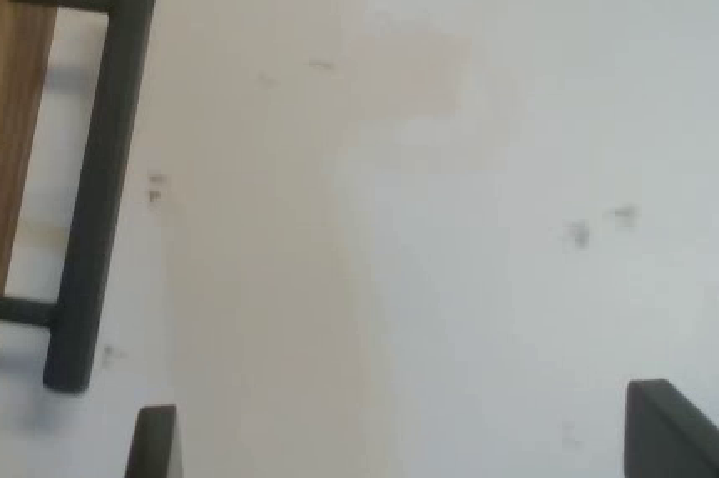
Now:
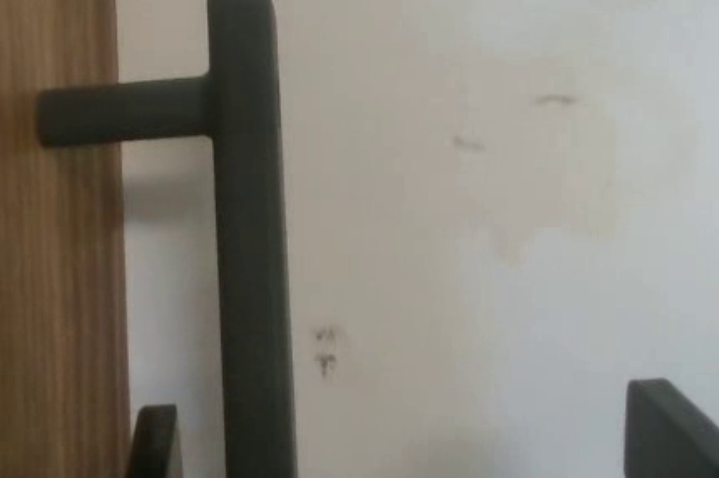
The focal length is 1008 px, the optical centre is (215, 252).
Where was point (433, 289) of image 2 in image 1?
[225, 165]
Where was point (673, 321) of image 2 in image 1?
[357, 208]
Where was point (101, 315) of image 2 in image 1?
[15, 127]
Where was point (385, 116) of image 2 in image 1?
[220, 57]
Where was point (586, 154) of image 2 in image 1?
[330, 104]
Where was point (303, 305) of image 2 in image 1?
[144, 160]
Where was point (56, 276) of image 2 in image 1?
out of view
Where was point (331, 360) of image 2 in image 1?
[158, 197]
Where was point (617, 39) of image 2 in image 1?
[362, 42]
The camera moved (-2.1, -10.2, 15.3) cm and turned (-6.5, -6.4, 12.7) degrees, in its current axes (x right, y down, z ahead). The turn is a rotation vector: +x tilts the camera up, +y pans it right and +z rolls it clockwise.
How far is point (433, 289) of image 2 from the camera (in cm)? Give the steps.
Match in image 1: (225, 165)
Lens distortion: small
Corrected for the turn = (225, 165) rotated by (6.5, 6.4, -12.7) degrees = (306, 35)
Parallax in y = 35 - 289 = -254 px
Pixels from centre = 35 - 252 = -217 px
Depth = (focal length * move down - pixels from centre * move ahead) / parallax = (1008 * (-10.2) - (-217) * 15.3) / (-254) = (-10281.6 - (-3320.1)) / (-254) = -6961.5 / (-254) = 27.4 cm
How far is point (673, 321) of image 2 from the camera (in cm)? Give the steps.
Match in image 1: (357, 208)
Lens distortion: small
Corrected for the turn = (357, 208) rotated by (6.5, 6.4, -12.7) degrees = (449, 47)
Parallax in y = 47 - 321 = -274 px
Pixels from centre = 47 - 252 = -205 px
Depth = (focal length * move down - pixels from centre * move ahead) / parallax = (1008 * (-10.2) - (-205) * 15.3) / (-274) = (-10281.6 - (-3136.5)) / (-274) = -7145.1 / (-274) = 26.1 cm
